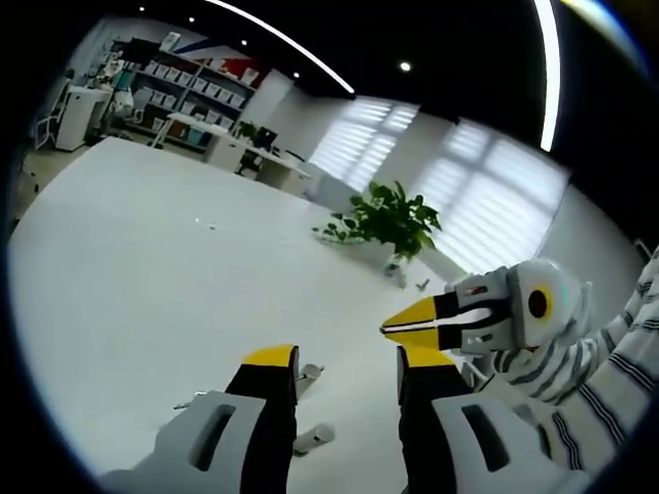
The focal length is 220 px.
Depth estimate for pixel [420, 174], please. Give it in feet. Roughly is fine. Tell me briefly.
About 9 ft.
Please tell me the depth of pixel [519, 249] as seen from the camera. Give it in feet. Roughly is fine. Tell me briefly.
6 ft, roughly.
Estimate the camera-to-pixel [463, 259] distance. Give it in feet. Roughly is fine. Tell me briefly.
Around 7 ft.
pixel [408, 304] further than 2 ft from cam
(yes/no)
yes
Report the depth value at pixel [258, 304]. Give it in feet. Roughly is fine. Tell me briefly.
Looks like 1 ft.
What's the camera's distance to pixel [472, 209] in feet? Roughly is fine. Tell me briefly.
The camera is 7 ft from pixel [472, 209].
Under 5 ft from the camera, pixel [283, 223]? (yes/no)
yes
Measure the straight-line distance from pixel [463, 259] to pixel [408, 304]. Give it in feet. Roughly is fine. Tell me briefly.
Around 6 ft, point to point.
